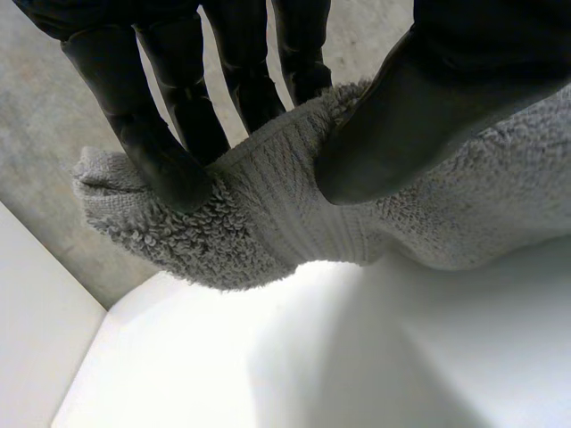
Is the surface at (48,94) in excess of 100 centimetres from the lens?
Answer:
no
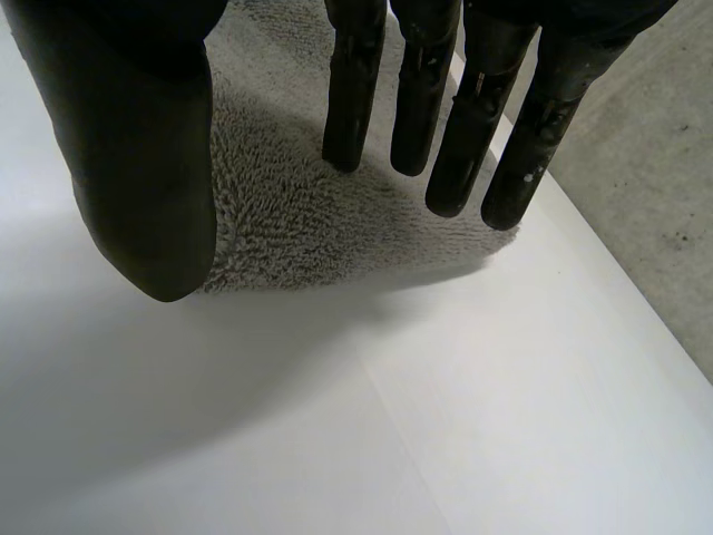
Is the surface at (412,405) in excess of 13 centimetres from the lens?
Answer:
yes
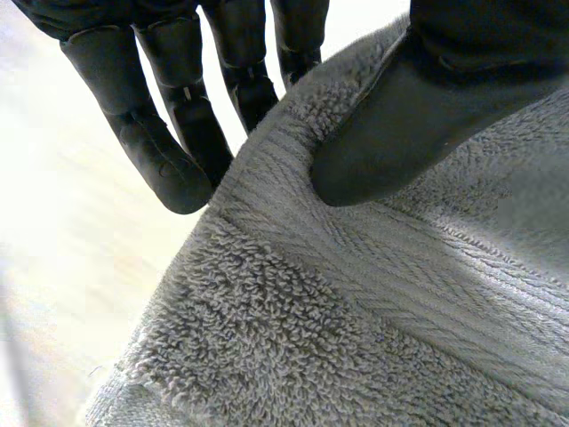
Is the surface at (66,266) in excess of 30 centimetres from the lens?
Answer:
yes
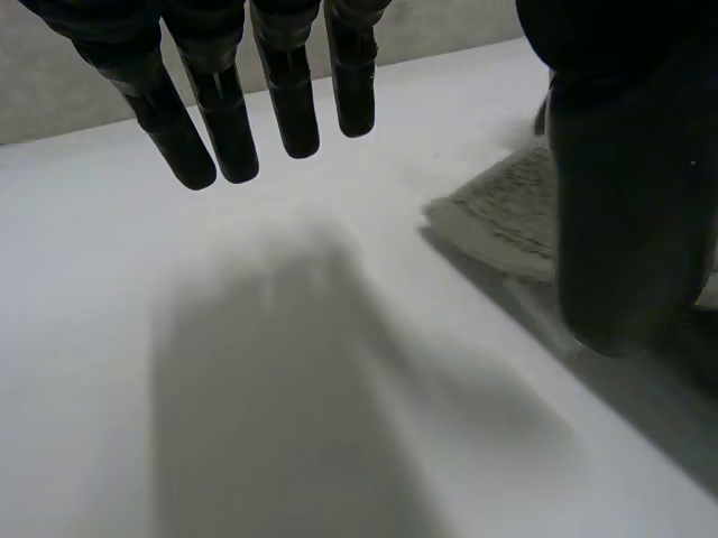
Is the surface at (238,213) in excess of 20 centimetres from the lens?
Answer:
yes
